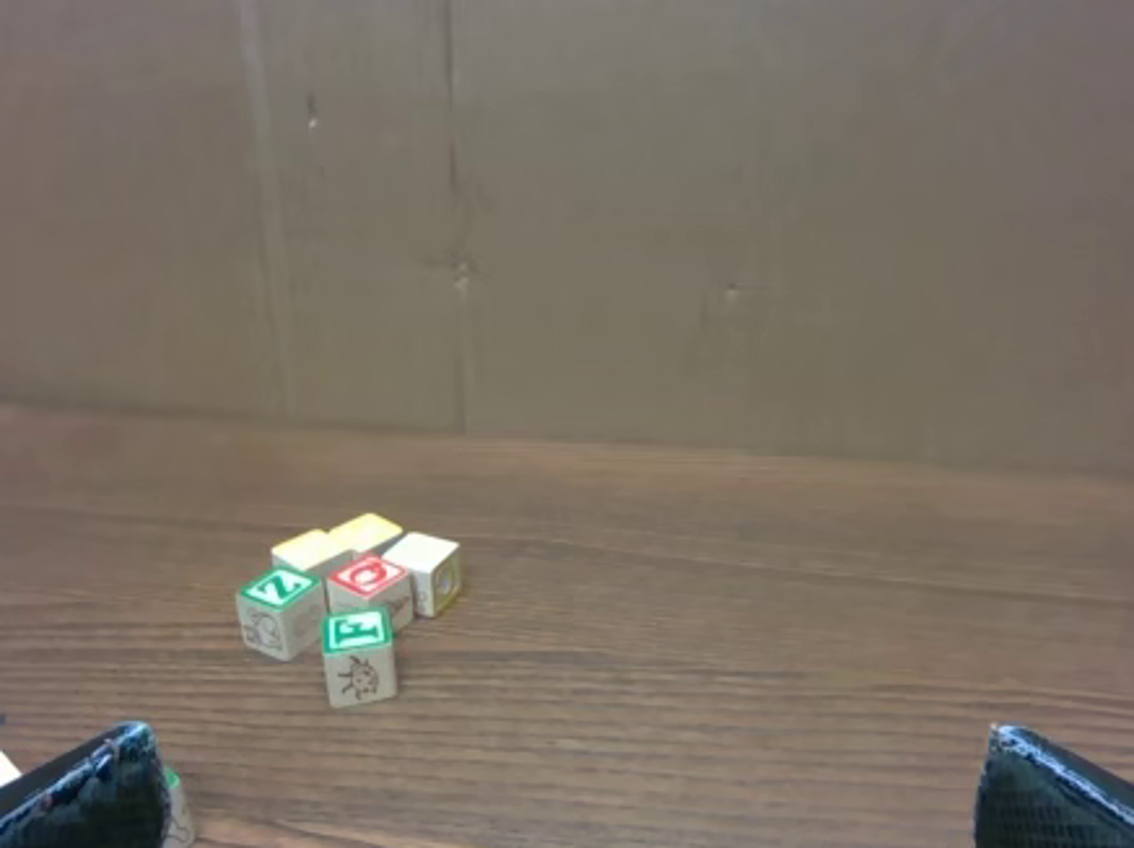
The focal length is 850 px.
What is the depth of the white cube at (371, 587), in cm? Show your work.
Real size ≈ 4.3 cm
Edges: (331, 576), (413, 600)
Apparent size = √((413 − 331)² + (600 − 576)²) = 85 px
Distance from the camera = focal length × real size ÷ apparent size = 850 × 4.3 ÷ 85 = 43.0 cm
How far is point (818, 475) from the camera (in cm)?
60.1
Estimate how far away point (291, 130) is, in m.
0.594
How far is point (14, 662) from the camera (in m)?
0.402
